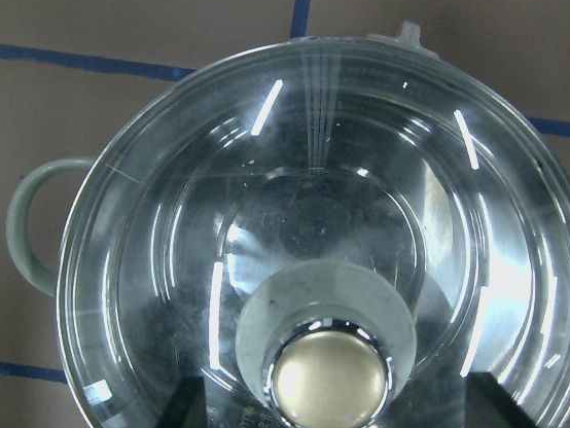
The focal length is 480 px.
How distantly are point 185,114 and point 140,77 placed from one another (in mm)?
153

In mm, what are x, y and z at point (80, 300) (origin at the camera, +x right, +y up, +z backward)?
(-90, -38, -212)

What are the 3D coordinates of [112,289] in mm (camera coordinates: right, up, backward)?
(-77, -34, -216)

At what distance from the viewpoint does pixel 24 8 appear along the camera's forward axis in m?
0.326

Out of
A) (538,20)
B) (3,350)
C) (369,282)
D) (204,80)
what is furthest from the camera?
(3,350)

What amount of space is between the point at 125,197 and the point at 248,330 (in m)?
0.081

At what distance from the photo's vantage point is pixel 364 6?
0.316 m

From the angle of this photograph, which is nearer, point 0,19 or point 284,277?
point 284,277

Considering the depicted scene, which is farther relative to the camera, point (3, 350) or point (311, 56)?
point (3, 350)

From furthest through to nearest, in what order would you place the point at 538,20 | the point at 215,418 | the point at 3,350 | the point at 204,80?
the point at 3,350, the point at 538,20, the point at 215,418, the point at 204,80

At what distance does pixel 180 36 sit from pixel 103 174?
0.162 metres

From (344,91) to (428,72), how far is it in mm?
34

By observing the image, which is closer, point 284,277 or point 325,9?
point 284,277

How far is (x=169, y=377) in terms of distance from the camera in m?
0.228

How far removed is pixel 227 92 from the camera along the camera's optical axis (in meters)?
0.197

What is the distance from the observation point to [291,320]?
6.32 inches

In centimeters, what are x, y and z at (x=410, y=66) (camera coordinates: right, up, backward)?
(4.9, 5.8, -18.7)

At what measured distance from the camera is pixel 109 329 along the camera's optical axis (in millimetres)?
218

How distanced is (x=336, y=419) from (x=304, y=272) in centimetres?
5.0

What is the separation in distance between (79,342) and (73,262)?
1.43 inches

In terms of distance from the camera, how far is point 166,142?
0.665 ft

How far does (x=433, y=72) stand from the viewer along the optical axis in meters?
0.187

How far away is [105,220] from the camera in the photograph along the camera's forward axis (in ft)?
0.679
